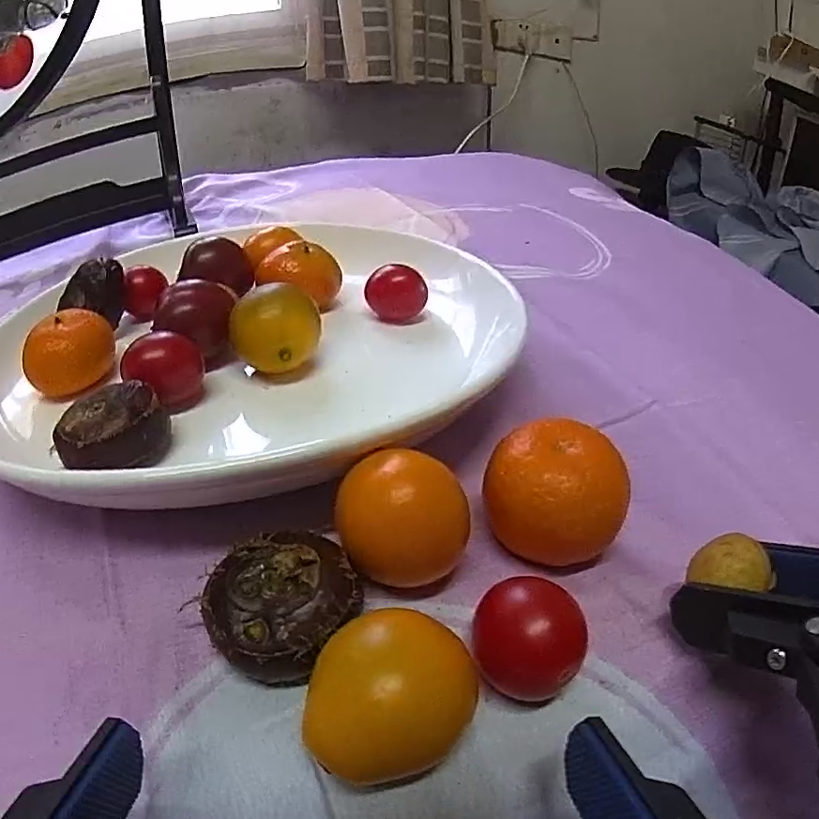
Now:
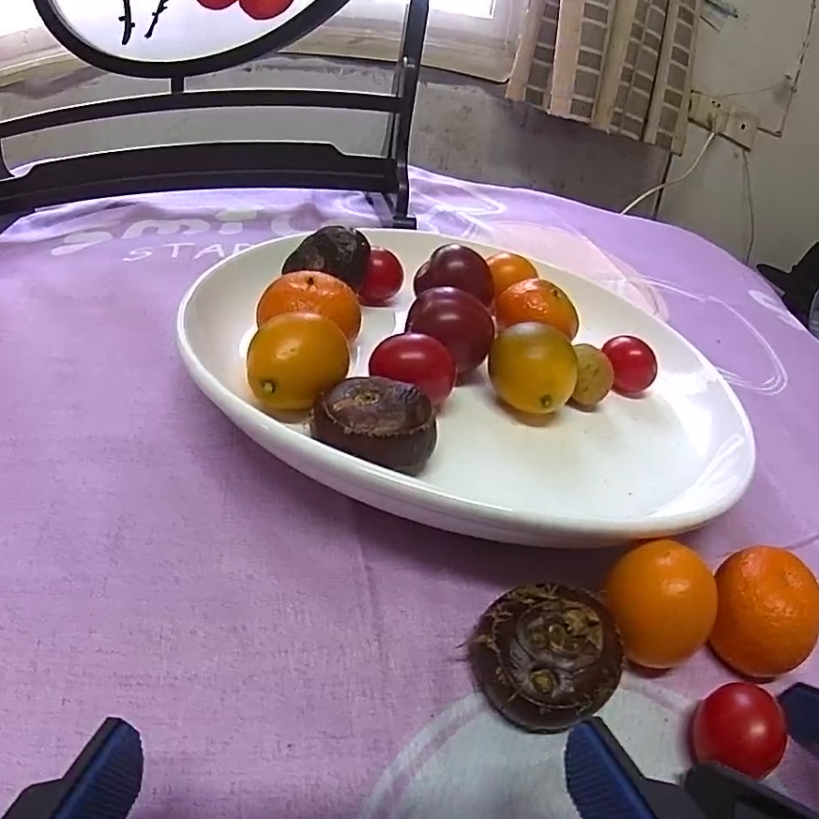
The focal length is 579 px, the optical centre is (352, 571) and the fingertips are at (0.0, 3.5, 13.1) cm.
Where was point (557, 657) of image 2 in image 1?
[270, 603]
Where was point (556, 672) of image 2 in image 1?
[270, 619]
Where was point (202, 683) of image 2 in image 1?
out of view
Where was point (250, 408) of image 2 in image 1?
out of view
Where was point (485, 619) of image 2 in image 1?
[207, 583]
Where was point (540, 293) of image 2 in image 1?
[290, 254]
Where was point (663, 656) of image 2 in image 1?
[418, 570]
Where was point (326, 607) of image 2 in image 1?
[77, 610]
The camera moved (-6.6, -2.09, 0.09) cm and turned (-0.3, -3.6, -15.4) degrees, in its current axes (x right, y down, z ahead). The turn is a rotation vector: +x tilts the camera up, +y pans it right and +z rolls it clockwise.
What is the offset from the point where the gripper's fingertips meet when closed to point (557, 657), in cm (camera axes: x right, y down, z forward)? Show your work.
Same point in image 1: (270, 603)
Lens distortion: small
Without the rotation = (270, 603) rotated by (0.3, 3.6, 15.4) degrees = (301, 582)
Parallax in x = 301 - 557 = -256 px
Pixels from centre = 301 - 352 = -51 px
Depth = (focal length * move right - pixels from centre * move ahead) / parallax = (579 * (-6.6) - (-51) * 0.09) / (-256) = (-3821.4 - (-4.59)) / (-256) = -3816.81 / (-256) = 14.9 cm
Right of the camera ≈ 5.6 cm
Down from the camera ≈ 2.3 cm
From the fingertips = (right, down, depth) - fingertips = (5.6, 2.3, 14.9) - (0.0, 3.5, 13.1) = (5.6, -1.2, 1.8) cm
Between the fingers? no
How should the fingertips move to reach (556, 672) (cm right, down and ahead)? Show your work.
Same point in image 1: (270, 619)
Lens distortion: small
Without the rotation = (270, 619) rotated by (0.3, 3.6, 15.4) degrees = (297, 597)
Parallax in x = 297 - 556 = -259 px
Pixels from centre = 297 - 352 = -55 px
Depth = (focal length * move right - pixels from centre * move ahead) / parallax = (579 * (-6.6) - (-55) * 0.09) / (-259) = (-3821.4 - (-4.95)) / (-259) = -3816.45 / (-259) = 14.7 cm
Right of the camera ≈ 5.5 cm
Down from the camera ≈ 2.7 cm
From the fingertips = (right, down, depth) - fingertips = (5.5, 2.7, 14.7) - (0.0, 3.5, 13.1) = (5.5, -0.8, 1.6) cm
Between the fingers? no
